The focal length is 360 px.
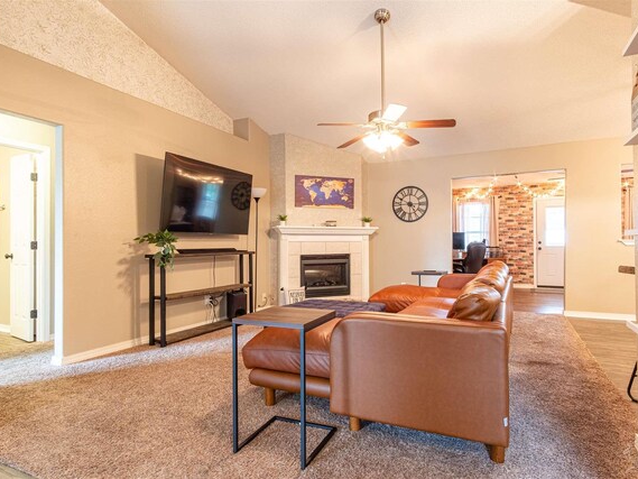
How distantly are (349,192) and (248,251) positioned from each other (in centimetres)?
219

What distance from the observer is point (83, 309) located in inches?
135

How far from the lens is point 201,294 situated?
13.7 feet

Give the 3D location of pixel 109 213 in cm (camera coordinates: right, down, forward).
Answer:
(-207, -26, 365)

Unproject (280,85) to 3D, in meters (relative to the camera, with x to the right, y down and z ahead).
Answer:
(-0.48, -1.94, 4.61)

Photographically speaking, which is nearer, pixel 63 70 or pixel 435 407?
pixel 435 407

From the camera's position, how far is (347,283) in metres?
6.20

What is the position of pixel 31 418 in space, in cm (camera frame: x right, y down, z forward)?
(-173, 108, 224)

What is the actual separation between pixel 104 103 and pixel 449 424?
156 inches

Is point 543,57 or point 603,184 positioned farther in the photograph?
point 603,184

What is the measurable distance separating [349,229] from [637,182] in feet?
14.7

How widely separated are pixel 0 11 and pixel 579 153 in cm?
666

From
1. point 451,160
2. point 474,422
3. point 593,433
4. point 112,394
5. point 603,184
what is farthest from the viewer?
point 451,160

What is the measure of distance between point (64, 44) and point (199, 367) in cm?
313

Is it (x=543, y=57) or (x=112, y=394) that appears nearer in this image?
(x=112, y=394)

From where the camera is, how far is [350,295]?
244 inches

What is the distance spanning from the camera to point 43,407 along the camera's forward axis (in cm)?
240

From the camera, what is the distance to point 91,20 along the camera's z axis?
11.8 feet

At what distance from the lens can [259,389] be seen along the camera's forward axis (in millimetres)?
2595

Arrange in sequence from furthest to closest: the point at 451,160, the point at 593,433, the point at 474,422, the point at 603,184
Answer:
the point at 451,160, the point at 603,184, the point at 593,433, the point at 474,422

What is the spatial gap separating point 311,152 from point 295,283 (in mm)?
2154

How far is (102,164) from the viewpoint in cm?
359

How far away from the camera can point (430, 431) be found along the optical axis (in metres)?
1.73
